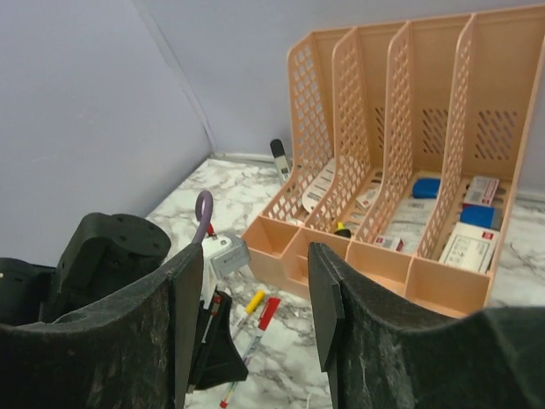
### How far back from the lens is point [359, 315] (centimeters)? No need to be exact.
The depth is 8cm.

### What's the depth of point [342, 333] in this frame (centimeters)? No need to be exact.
It's about 9cm away.

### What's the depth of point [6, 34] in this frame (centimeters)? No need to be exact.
It's roughly 57cm from the lens.

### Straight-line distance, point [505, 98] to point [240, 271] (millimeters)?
Around 474mm.

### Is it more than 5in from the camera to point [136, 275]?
yes

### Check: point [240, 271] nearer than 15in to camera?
no

